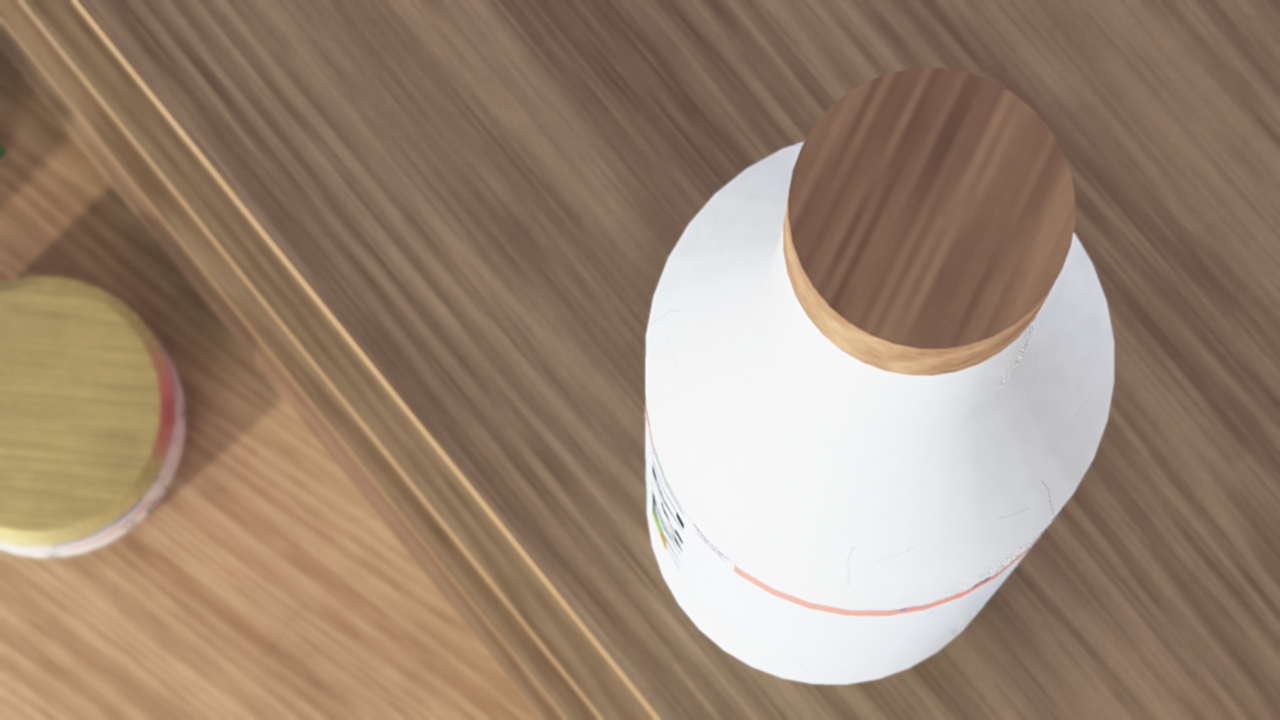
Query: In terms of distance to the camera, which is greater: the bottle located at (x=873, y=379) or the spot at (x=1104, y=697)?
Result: I think the spot at (x=1104, y=697).
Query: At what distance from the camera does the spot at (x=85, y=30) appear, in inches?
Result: That's 33.1 inches.
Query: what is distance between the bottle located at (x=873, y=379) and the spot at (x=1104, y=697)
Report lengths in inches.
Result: Approximately 8.3 inches.
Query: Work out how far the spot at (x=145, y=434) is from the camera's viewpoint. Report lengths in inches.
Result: It's 47.0 inches away.
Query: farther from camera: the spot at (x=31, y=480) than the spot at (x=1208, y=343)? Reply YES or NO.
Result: YES
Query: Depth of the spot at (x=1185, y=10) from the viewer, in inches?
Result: 25.4 inches from the camera.
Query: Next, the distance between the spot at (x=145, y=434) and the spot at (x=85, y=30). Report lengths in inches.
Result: Close to 14.4 inches.
